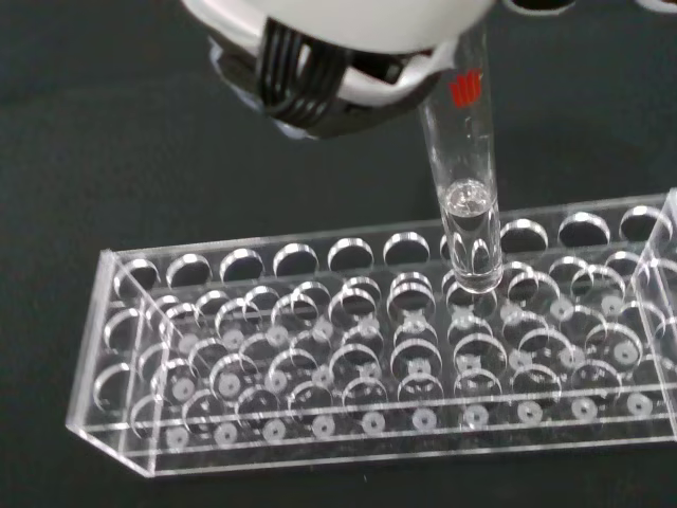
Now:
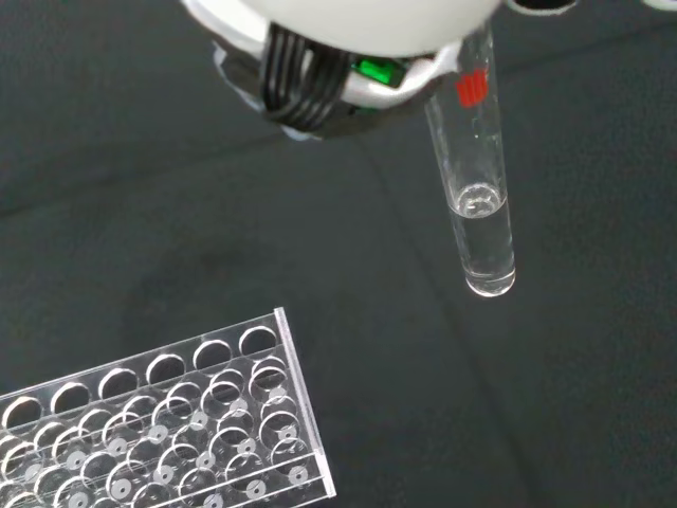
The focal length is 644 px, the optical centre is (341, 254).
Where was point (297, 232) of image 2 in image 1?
[637, 119]
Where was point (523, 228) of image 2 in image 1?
out of view
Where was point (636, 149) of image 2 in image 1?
out of view
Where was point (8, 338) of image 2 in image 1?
[295, 185]
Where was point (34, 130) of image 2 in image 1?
out of view
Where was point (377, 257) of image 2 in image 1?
out of view
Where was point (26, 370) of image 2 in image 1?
[314, 222]
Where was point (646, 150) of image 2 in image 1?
out of view
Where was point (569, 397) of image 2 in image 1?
out of view
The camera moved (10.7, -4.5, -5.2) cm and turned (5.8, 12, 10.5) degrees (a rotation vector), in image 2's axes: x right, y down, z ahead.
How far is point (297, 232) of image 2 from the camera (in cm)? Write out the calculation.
In image 1: (637, 119)
Lens distortion: small
Corrected for the turn = (637, 119) rotated by (-5.8, -12, -10.5) degrees = (462, 157)
Shift in x = 462 - 297 = 165 px
Pixels from centre = 462 - 341 = 121 px
Depth = (focal length * move right - pixels from centre * move ahead) / shift = (644 * 10.7 - 121 * (-5.2)) / 165 = (6890.8 - (-629.2)) / 165 = 7520 / 165 = 45.6 cm
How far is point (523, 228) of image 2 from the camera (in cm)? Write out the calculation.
In image 1: out of view, so can't triangulate
Depth: about 45.0 cm
